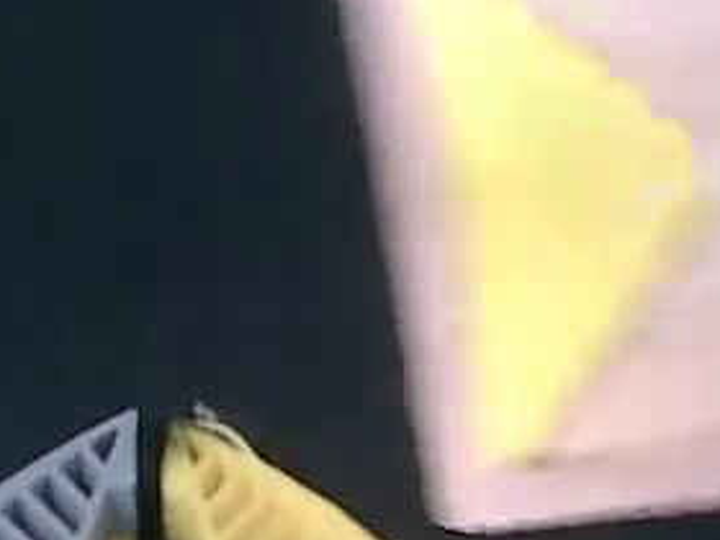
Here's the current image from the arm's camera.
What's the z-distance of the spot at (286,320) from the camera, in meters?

0.22 m

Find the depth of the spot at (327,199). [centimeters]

22 cm

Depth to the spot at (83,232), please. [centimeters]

21 cm

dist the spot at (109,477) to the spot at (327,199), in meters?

0.11 m

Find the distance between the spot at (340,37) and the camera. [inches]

8 in

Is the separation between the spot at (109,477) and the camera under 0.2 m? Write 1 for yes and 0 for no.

1

